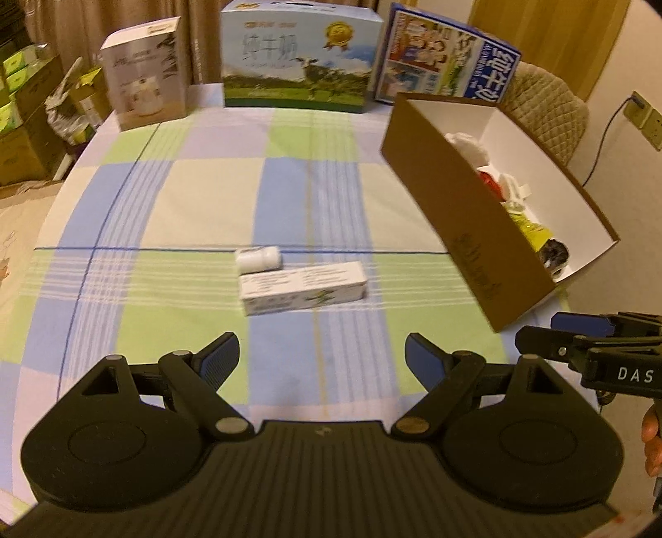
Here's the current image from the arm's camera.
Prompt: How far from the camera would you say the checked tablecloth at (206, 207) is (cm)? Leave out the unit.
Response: 37.6

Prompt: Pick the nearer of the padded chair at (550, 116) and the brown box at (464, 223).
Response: brown box

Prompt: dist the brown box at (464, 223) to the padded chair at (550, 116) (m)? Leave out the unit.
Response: 0.622

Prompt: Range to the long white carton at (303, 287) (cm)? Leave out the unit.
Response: 29.0

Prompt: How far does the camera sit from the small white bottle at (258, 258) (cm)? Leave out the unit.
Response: 31.9

